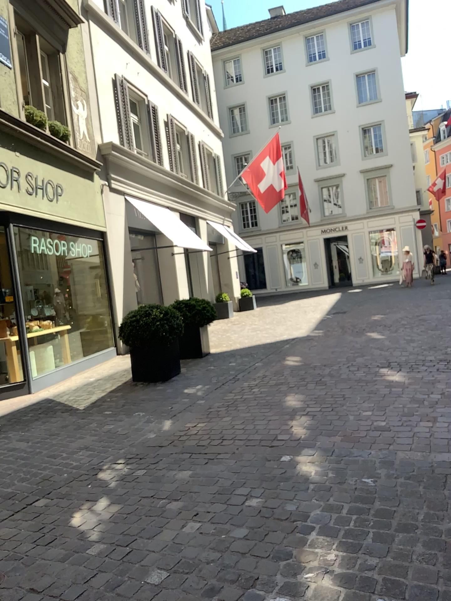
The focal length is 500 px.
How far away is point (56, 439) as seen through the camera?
4.41m

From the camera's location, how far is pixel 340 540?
229cm

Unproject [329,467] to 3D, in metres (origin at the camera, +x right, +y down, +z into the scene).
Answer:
(0.64, 1.05, 3.12)

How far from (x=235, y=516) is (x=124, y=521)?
2.03 ft

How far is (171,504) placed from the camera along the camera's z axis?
288cm

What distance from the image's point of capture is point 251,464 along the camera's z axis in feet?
10.9

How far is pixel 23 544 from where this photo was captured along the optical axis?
8.77 ft

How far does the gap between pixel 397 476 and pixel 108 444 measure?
2.36 meters

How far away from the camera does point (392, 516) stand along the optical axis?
8.03ft

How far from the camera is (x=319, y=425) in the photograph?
3980 mm

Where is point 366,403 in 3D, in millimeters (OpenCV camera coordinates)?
(1220, 916, 4387)

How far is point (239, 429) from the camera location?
414 cm

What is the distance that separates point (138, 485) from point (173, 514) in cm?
55

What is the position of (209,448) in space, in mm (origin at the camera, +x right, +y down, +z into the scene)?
(-130, 1121, 3771)

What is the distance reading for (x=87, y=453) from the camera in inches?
157
